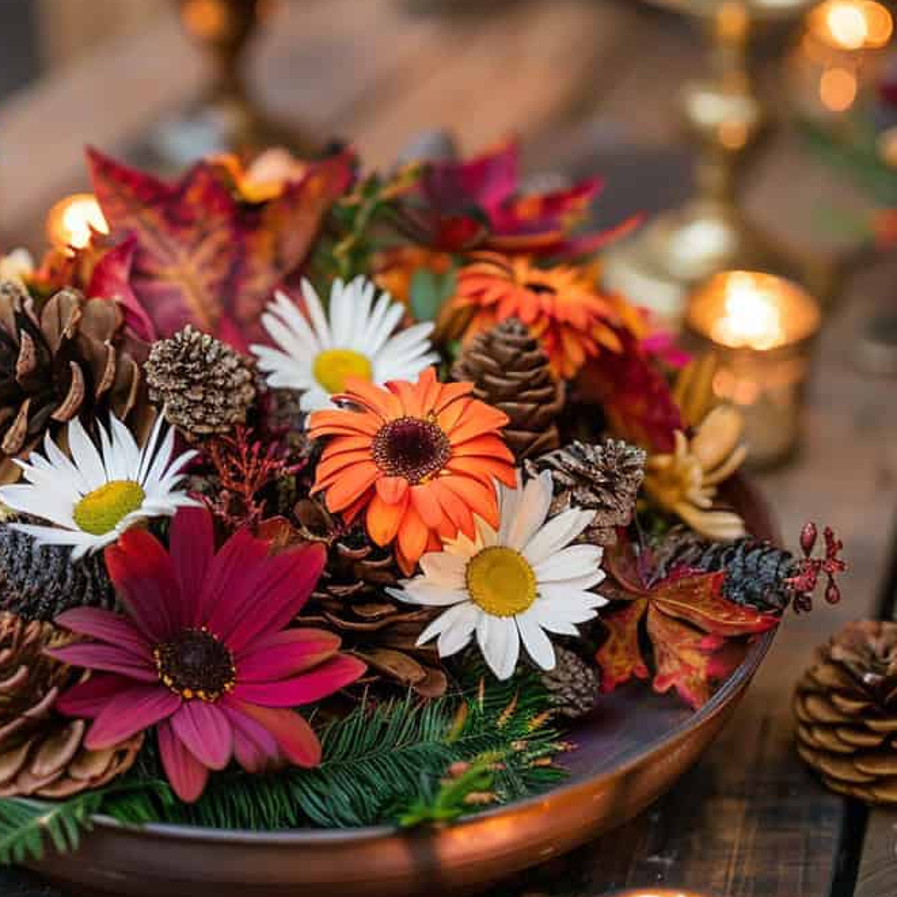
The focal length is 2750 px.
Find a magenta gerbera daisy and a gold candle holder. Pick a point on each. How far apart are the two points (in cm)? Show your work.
Magenta gerbera daisy: pixel (206, 652), depth ~ 95.9 cm
Gold candle holder: pixel (757, 353), depth ~ 125.1 cm
Gap across the image ~ 26.0 cm
Depth gap = 125.1 - 95.9 = 29.2 cm
Distance = sqrt(gap across the image**2 + depth gap**2) = sqrt(26.0**2 + 29.2**2) = 39.1 cm
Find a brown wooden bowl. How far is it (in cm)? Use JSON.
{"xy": [377, 856], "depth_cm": 94.1}
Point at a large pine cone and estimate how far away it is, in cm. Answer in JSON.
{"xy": [31, 365], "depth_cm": 100.7}
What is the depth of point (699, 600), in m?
1.014
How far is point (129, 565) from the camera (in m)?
0.958
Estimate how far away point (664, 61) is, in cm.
187.3
